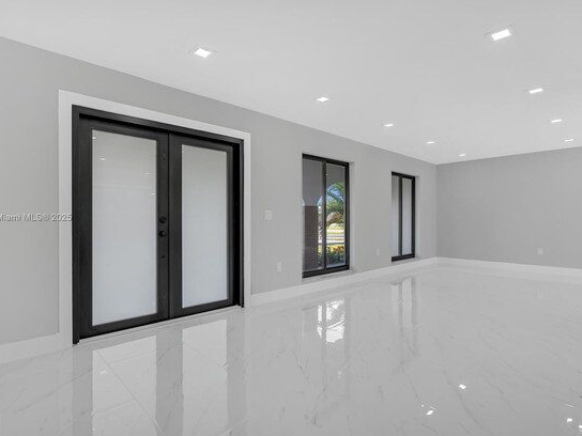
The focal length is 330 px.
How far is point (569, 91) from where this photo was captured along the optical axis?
366cm

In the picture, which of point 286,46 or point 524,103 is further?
point 524,103

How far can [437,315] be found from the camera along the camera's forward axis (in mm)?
3813

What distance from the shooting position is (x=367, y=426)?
1776mm

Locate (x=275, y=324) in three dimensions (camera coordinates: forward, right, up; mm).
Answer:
(3469, -167, -1113)

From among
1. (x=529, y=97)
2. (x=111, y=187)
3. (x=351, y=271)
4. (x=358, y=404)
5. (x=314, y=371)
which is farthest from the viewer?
(x=351, y=271)

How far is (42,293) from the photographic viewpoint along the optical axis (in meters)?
2.64

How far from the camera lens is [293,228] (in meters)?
4.77

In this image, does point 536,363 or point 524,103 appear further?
point 524,103

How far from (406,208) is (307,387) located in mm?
6419

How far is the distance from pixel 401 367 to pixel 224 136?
3.01 metres

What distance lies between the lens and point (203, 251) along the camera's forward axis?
3856 mm

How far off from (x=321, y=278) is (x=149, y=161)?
10.3ft

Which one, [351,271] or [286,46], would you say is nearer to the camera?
[286,46]

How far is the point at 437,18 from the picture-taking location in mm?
2327

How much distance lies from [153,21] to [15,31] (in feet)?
3.63

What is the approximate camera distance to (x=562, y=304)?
440 cm

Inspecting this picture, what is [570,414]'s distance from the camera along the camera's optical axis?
6.29 feet

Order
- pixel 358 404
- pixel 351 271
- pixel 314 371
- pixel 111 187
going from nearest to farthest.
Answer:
pixel 358 404, pixel 314 371, pixel 111 187, pixel 351 271

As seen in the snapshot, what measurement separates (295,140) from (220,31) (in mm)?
2466

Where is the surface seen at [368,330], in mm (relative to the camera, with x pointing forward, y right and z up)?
(3306, 759, -1111)

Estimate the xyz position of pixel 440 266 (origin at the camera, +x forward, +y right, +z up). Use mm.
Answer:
(7740, 3397, -1111)

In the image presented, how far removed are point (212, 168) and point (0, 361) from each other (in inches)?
102
